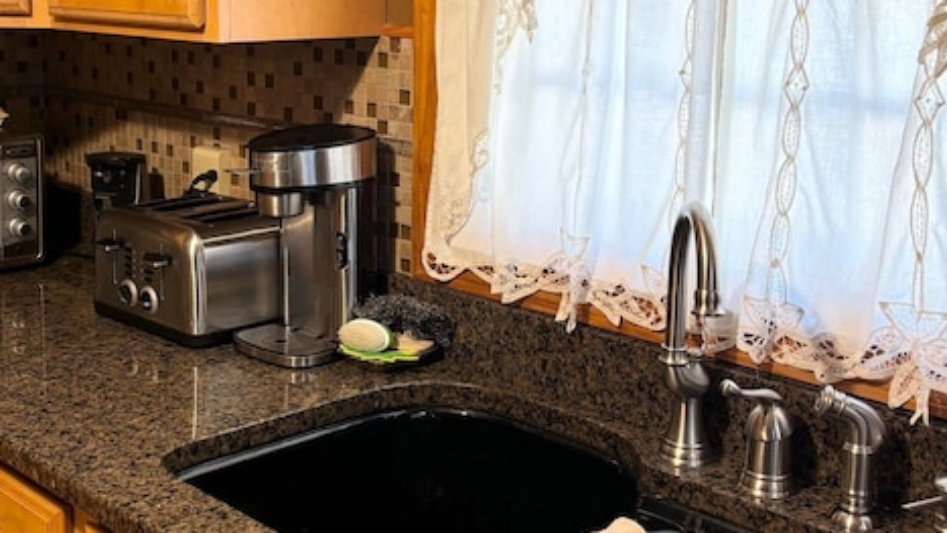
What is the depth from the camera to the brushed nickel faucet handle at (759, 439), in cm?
146.0
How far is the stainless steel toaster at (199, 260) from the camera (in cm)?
200.6
